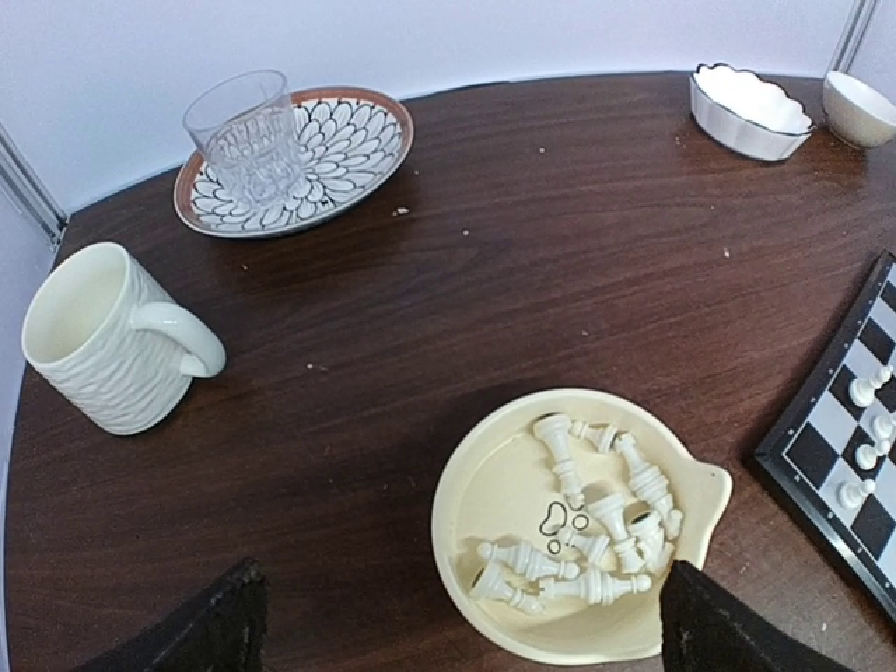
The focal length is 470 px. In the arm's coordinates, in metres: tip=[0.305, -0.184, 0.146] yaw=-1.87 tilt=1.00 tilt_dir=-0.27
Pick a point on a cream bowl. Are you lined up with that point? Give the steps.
Cream bowl: at (496, 493)
Where the gripper would land if lowered straight down: (473, 607)
Error right in the picture ≈ 0.011 m
Error up in the picture ≈ 0.057 m
Picture right, in the arm's axes = (cos(yaw), sin(yaw)) = (cos(-1.87), sin(-1.87)) = (-0.295, -0.956)
Picture up, in the arm's axes = (-sin(yaw), cos(yaw)) = (0.956, -0.295)
Move = error right × picture right + error up × picture up = 0.011 × (-0.295, -0.956) + 0.057 × (0.956, -0.295) = (0.051, -0.027) m
Target = tip + move = (0.305, -0.184) + (0.051, -0.027) = (0.356, -0.211) m
Length of the move = √(0.051² + (-0.027)²) = 0.058 m
Lined up (within 0.02 m)? 0.058 ≥ 0.02, so no
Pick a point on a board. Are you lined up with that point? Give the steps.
Board: at (807, 454)
Where the gripper would land if lowered straight down: (473, 607)
Error right in the picture ≈ 0.194 m
Error up in the picture ≈ 0.064 m
Picture right, in the arm's axes = (cos(yaw), sin(yaw)) = (cos(-1.87), sin(-1.87)) = (-0.295, -0.956)
Picture up, in the arm's axes = (-sin(yaw), cos(yaw)) = (0.956, -0.295)
Move = error right × picture right + error up × picture up = 0.194 × (-0.295, -0.956) + 0.064 × (0.956, -0.295) = (0.004, -0.204) m
Target = tip + move = (0.305, -0.184) + (0.004, -0.204) = (0.309, -0.388) m
Length of the move = √(0.004² + (-0.204)²) = 0.204 m
Lined up (within 0.02 m)? 0.204 ≥ 0.02, so no
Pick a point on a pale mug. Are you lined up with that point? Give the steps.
Pale mug: at (107, 335)
Where the gripper would land if lowered straight down: (473, 607)
Error right in the picture ≈ -0.194 m
Error up in the picture ≈ 0.109 m
Picture right, in the arm's axes = (cos(yaw), sin(yaw)) = (cos(-1.87), sin(-1.87)) = (-0.295, -0.956)
Picture up, in the arm's axes = (-sin(yaw), cos(yaw)) = (0.956, -0.295)
Move = error right × picture right + error up × picture up = -0.194 × (-0.295, -0.956) + 0.109 × (0.956, -0.295) = (0.161, 0.153) m
Target = tip + move = (0.305, -0.184) + (0.161, 0.153) = (0.466, -0.031) m
Length of the move = √(0.161² + 0.153²) = 0.222 m
Lined up (within 0.02 m)? 0.222 ≥ 0.02, so no
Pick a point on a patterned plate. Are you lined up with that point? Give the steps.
Patterned plate: at (356, 132)
Where the gripper would land if lowered straight down: (473, 607)
Error right in the picture ≈ -0.104 m
Error up in the picture ≈ 0.369 m
Picture right, in the arm's axes = (cos(yaw), sin(yaw)) = (cos(-1.87), sin(-1.87)) = (-0.295, -0.956)
Picture up, in the arm's axes = (-sin(yaw), cos(yaw)) = (0.956, -0.295)
Move = error right × picture right + error up × picture up = -0.104 × (-0.295, -0.956) + 0.369 × (0.956, -0.295) = (0.383, -0.009) m
Target = tip + move = (0.305, -0.184) + (0.383, -0.009) = (0.688, -0.193) m
Length of the move = √(0.383² + (-0.009)²) = 0.383 m
Lined up (within 0.02 m)? 0.383 ≥ 0.02, so no
